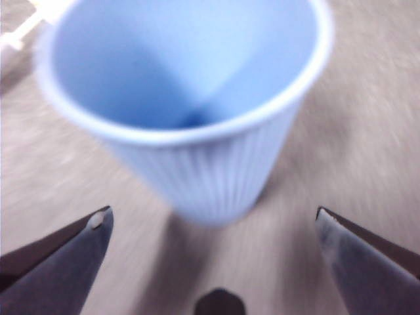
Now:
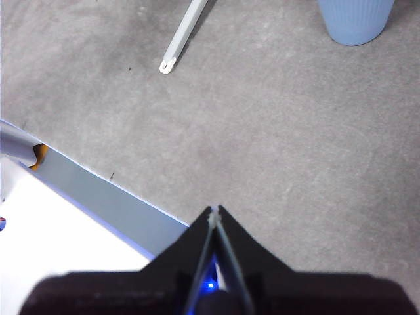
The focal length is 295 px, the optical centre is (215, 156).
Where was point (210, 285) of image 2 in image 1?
moved
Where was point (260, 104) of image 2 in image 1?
out of view
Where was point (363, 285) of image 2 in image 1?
on the gripper
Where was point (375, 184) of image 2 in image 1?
out of view
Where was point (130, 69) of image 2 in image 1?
out of view
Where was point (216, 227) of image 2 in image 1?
on the gripper
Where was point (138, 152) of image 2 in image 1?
out of view
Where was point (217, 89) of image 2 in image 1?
out of view
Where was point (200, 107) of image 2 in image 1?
out of view
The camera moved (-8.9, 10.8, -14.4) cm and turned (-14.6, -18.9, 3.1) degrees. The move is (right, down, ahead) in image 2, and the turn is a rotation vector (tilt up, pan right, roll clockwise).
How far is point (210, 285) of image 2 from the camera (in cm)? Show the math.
Match in image 1: it moved, so can't triangulate
Estimated depth ≈ 11.9 cm
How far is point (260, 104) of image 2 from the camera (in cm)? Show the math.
Match in image 1: out of view, so can't triangulate
Estimated depth ≈ 32.9 cm
